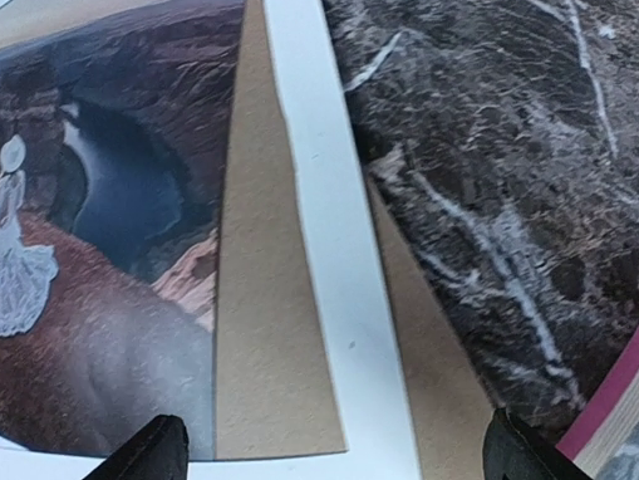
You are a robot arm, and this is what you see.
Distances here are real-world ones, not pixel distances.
Question: how far between point (163,259) and point (447,151)
Answer: 12.5 centimeters

Question: Straight-line distance, point (494,273) to point (337,194)?
Answer: 6.7 centimeters

Question: Could you estimate how far point (328,218) is from the camera?
Answer: 16.2 centimeters

Question: What is the depth value of point (337,194)?
Answer: 16.2 centimeters

Question: Compute the depth of point (447,151) in camera coordinates.
Answer: 16.1 centimeters

Question: distance from camera to point (163,259)?
Answer: 17.5 centimeters

Question: between point (494,273) and point (147,234) which is further from camera
Answer: point (147,234)

Question: I want to know how far point (190,372) is from the camera.
Answer: 16.7 centimeters

